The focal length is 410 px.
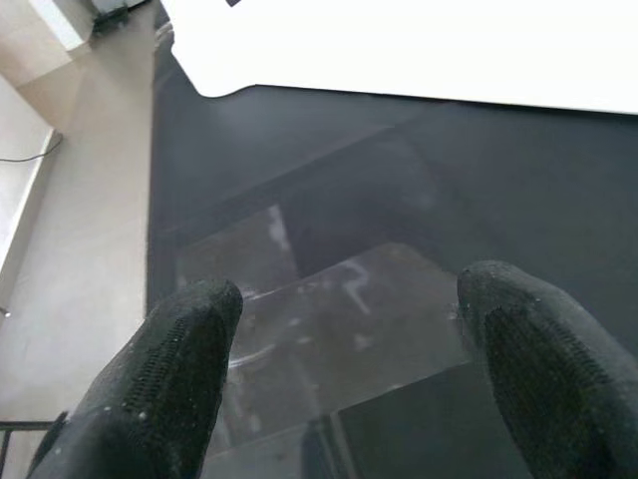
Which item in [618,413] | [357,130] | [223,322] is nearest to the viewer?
[618,413]

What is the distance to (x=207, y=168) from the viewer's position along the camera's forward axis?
32.2 cm

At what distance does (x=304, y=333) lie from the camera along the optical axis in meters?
0.216

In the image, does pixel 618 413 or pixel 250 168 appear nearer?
pixel 618 413

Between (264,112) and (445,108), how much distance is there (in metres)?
0.149

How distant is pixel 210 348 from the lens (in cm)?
7.8

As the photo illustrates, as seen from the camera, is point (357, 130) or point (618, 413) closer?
point (618, 413)

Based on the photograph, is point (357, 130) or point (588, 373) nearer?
point (588, 373)

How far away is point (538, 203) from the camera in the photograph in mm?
221

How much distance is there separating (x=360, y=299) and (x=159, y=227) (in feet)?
0.541

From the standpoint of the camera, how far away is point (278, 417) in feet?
0.631

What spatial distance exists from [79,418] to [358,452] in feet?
0.463

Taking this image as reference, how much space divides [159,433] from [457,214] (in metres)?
0.208

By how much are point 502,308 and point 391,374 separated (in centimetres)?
12.2

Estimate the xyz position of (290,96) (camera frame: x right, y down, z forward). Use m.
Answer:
(-0.027, -0.121, 0.347)

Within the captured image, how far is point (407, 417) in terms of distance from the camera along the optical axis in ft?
0.570

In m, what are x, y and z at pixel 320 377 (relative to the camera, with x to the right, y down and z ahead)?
(-0.001, 0.068, 0.199)

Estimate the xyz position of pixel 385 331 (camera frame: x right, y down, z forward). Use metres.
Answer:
(0.032, 0.047, 0.204)

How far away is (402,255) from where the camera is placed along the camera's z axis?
23.0cm

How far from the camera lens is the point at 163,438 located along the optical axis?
0.062 metres

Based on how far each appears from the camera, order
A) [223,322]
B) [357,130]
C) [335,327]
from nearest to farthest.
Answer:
[223,322]
[335,327]
[357,130]

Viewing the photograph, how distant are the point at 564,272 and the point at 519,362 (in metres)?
0.145

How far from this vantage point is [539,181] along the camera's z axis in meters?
0.228
